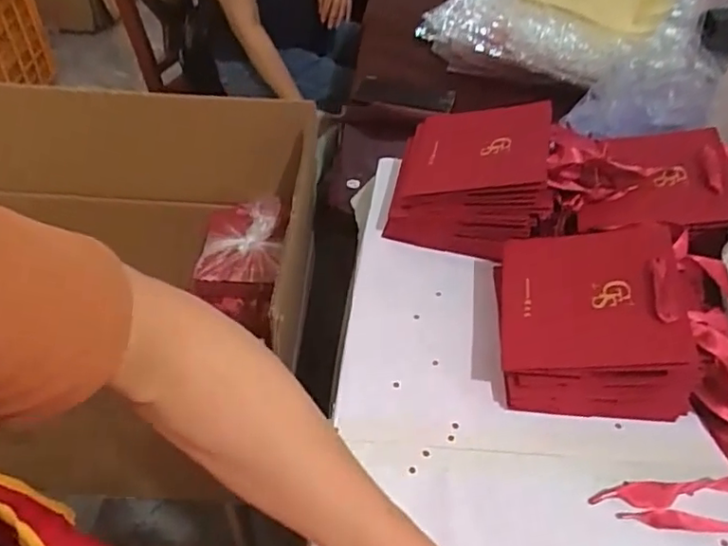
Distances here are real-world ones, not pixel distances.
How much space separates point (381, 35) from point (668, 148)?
0.93 m

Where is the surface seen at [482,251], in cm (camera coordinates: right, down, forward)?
(12.3, -2.2, 63.1)

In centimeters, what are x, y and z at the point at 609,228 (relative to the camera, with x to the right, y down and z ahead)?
(22.4, -4.0, 55.6)

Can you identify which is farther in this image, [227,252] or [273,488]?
[227,252]

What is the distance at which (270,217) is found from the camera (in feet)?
2.84

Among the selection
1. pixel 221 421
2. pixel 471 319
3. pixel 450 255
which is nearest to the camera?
pixel 221 421

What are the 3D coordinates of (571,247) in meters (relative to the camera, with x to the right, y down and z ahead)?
(0.185, -0.022, 0.543)

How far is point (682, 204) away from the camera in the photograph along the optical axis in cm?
56.1

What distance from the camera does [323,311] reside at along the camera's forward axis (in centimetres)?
85.9

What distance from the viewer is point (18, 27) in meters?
2.41

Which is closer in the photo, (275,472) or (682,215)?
(275,472)

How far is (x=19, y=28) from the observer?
2.41 m

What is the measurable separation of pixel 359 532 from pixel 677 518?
276mm

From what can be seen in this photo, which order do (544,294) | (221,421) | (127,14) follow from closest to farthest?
(221,421)
(544,294)
(127,14)

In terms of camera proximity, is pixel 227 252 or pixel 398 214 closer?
pixel 398 214

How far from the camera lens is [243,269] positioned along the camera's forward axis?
2.786ft

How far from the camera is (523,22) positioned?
0.99 metres

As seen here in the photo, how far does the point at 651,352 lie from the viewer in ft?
1.48

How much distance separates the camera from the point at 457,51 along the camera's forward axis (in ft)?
3.52

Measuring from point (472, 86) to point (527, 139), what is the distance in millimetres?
463

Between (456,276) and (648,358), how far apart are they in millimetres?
205

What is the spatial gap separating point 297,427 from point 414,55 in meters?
0.98

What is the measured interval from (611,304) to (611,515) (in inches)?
6.27
